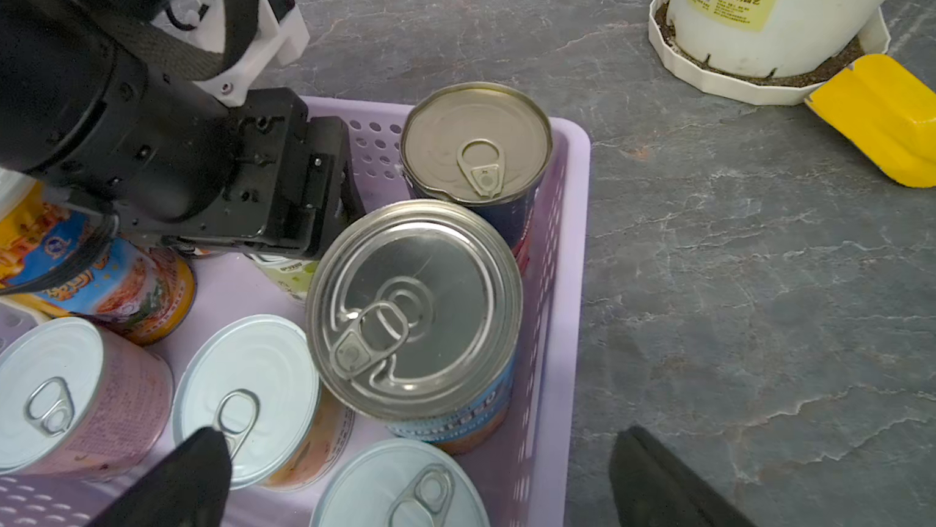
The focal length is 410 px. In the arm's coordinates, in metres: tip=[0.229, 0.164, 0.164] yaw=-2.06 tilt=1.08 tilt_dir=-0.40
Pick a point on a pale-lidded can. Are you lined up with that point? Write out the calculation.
Pale-lidded can: pixel (397, 524)
Spot straight below the gripper: (453, 486)
Offset right in the image ≈ -0.024 m
Offset up in the image ≈ -0.013 m
Image right, in the arm's axes = (cos(yaw), sin(yaw)) = (cos(-2.06), sin(-2.06)) = (-0.470, -0.883)
Image up, in the arm's axes = (-sin(yaw), cos(yaw)) = (0.883, -0.470)
Move = offset right × image right + offset up × image up = -0.024 × (-0.470, -0.883) + (-0.013) × (0.883, -0.470) = (0.000, 0.027) m
Target = tip + move = (0.229, 0.164) + (0.000, 0.027) = (0.229, 0.191) m
Length of the move = √(0.000² + 0.027²) = 0.027 m
Lined up (within 0.02 m)? 0.027 ≥ 0.02, so no
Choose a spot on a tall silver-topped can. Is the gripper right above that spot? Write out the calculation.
Tall silver-topped can: pixel (414, 307)
Spot straight below the gripper: (453, 486)
Offset right in the image ≈ -0.009 m
Offset up in the image ≈ 0.053 m
Image right, in the arm's axes = (cos(yaw), sin(yaw)) = (cos(-2.06), sin(-2.06)) = (-0.470, -0.883)
Image up, in the arm's axes = (-sin(yaw), cos(yaw)) = (0.883, -0.470)
Move = offset right × image right + offset up × image up = -0.009 × (-0.470, -0.883) + 0.053 × (0.883, -0.470) = (0.051, -0.017) m
Target = tip + move = (0.229, 0.164) + (0.051, -0.017) = (0.280, 0.147) m
Length of the move = √(0.051² + (-0.017)²) = 0.054 m
Lined up (within 0.02 m)? 0.054 ≥ 0.02, so no
